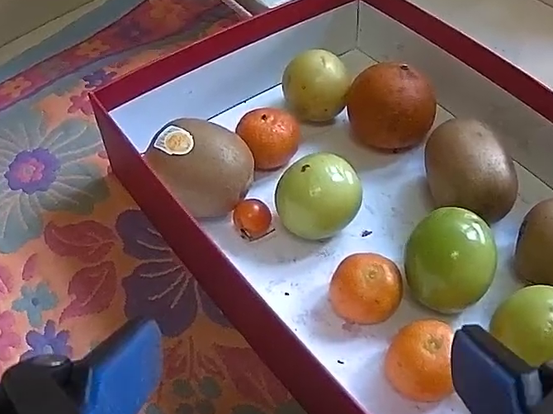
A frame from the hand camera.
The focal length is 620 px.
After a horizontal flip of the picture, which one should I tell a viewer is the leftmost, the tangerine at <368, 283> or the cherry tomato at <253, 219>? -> the tangerine
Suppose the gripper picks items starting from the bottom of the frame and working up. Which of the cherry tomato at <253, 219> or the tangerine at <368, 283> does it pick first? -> the tangerine
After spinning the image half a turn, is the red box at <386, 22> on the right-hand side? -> no
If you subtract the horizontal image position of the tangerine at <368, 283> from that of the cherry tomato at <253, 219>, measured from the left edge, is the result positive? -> no
